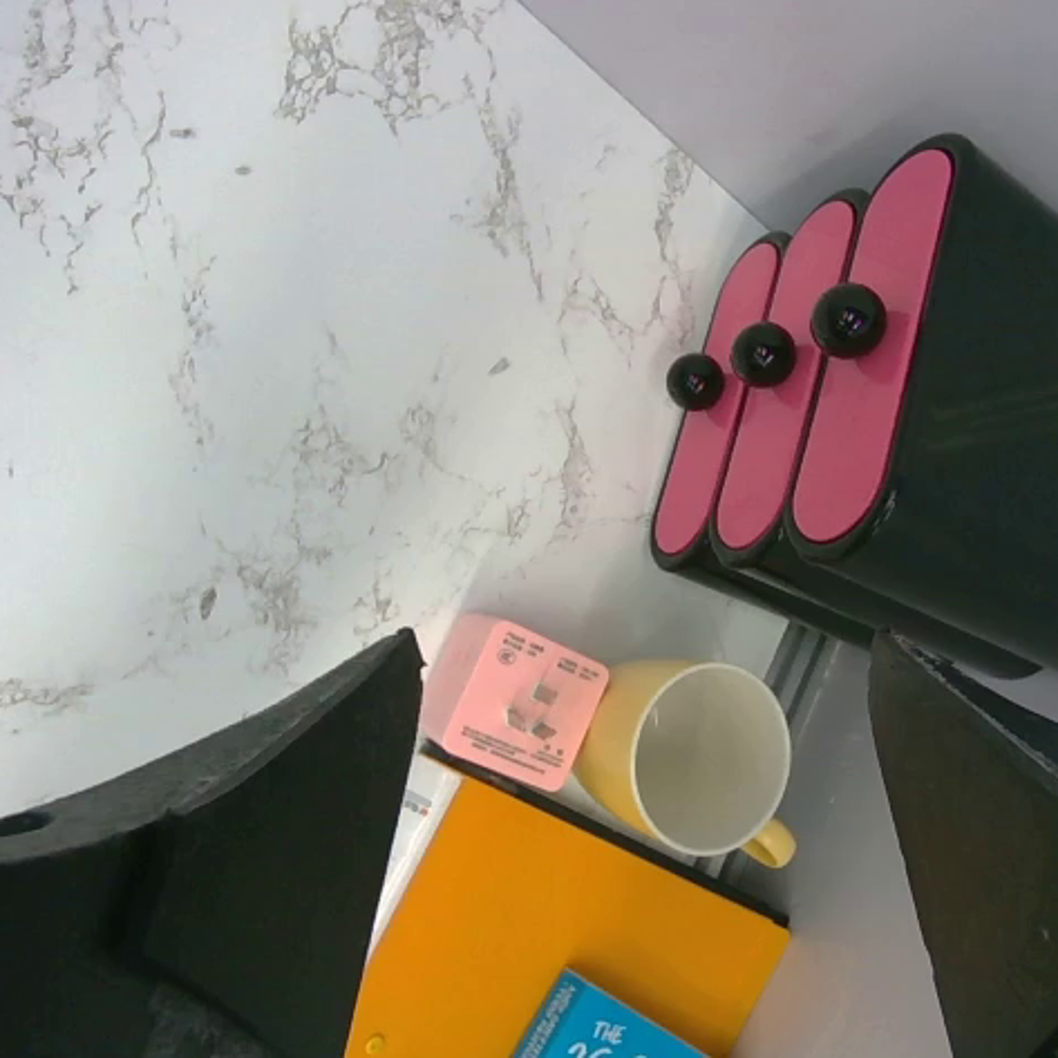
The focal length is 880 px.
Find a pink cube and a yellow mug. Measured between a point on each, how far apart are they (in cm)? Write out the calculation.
Pink cube: pixel (515, 703), depth ≈ 37.3 cm
Yellow mug: pixel (707, 763), depth ≈ 41.0 cm
Gap across the image ≈ 9.1 cm
Depth gap = 41.0 − 37.3 = 3.7 cm
Straight-line distance = √(gap across the image² + depth gap²) = √(9.1² + 3.7²) = 9.8 cm
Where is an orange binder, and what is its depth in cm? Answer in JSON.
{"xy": [546, 938], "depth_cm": 41.7}
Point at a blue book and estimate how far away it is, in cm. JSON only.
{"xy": [613, 1032], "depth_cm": 41.6}
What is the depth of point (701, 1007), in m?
0.468
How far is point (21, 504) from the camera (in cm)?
34.2
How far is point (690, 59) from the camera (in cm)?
44.3
